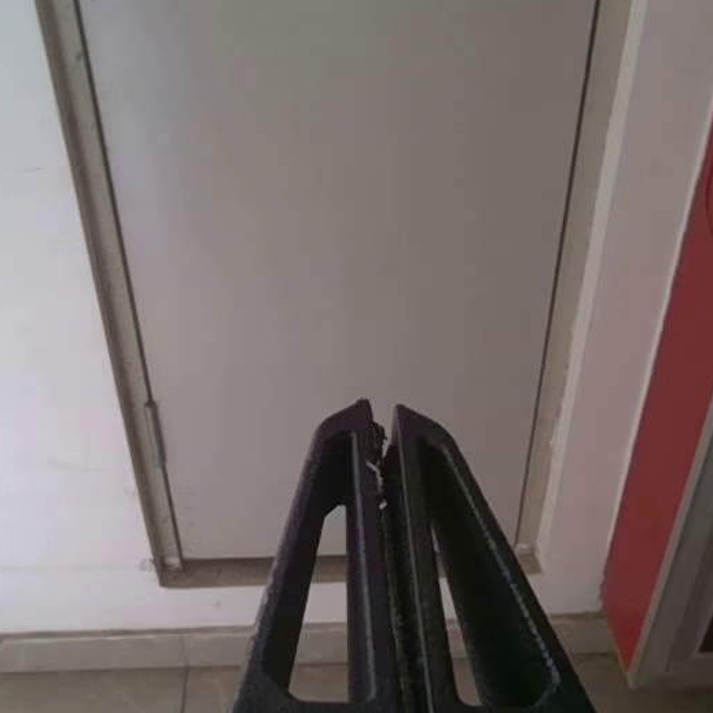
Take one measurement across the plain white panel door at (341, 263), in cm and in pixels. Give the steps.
True size ~ 50.0 cm
Opposite edges: (127, 263), (557, 263)
Size in the image = 557 - 127 = 430 px
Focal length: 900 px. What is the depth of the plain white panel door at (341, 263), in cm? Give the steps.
Distance = focal length * true size / size in the image = 900 * 50.0 / 430 = 104.7 cm
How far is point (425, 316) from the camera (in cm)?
108.9
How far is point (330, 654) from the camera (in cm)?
144.8
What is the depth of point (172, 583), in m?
1.361
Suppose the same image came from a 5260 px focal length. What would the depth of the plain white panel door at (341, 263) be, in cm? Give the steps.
Distance = focal length * true size / size in the image = 5260 * 50.0 / 430 = 611.6 cm
